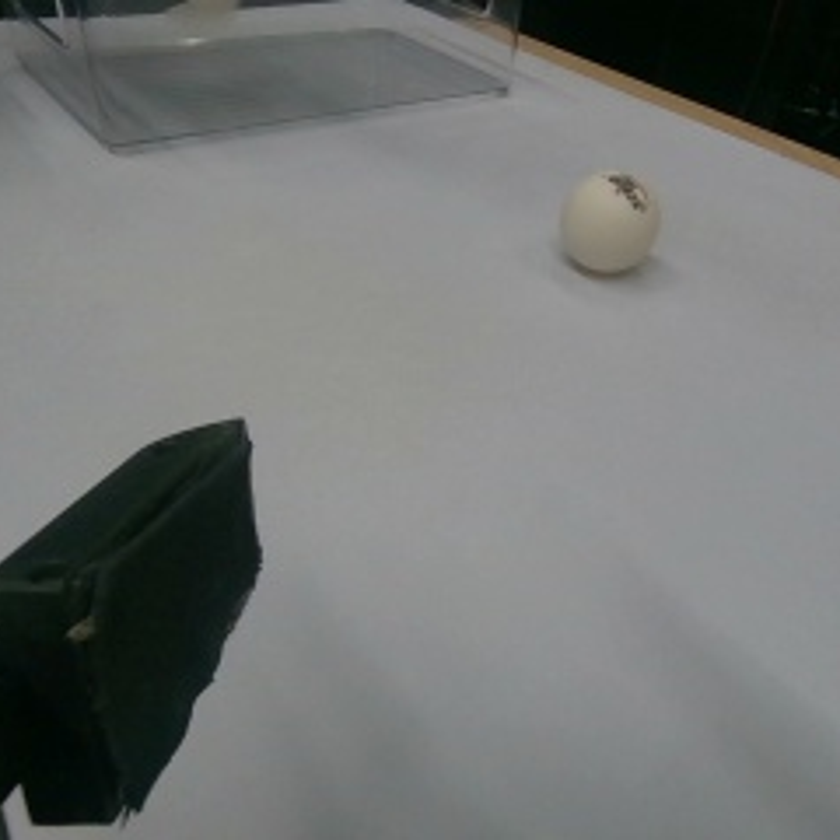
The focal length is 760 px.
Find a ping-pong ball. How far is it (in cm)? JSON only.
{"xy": [610, 218], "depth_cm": 28.8}
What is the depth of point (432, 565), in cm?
18.8
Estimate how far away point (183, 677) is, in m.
0.073
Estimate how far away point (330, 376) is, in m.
0.243
